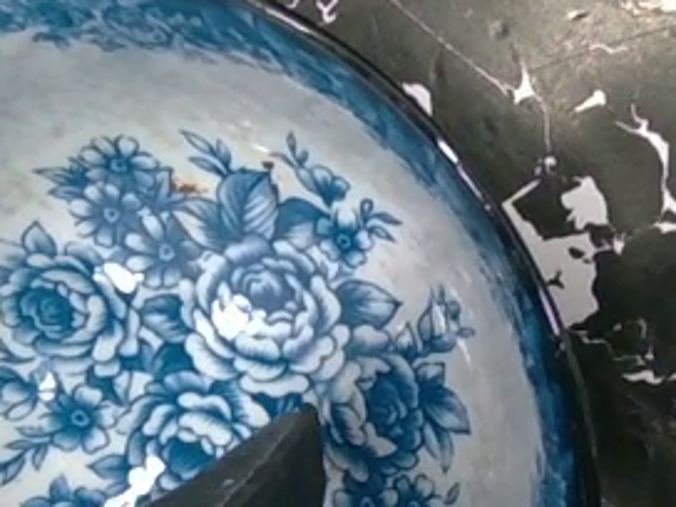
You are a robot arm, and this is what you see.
Tell me the distance from the viewpoint to the blue-patterned bowl located at 137,366. 0.16 m.
How far back is the surface at 456,6 relative to the surface at 560,480, as seen by the camera? 0.05 m.
What's the depth of the surface at 264,341 in this frame? 0.15 m.
How far do you reckon the blue-patterned bowl located at 137,366 is from the surface at 612,21? 0.09 m.
distance the surface at 456,6 and the surface at 80,428 0.09 m.
Now determine: the surface at 279,306 or the surface at 289,503, which is farther from the camera? The surface at 279,306.
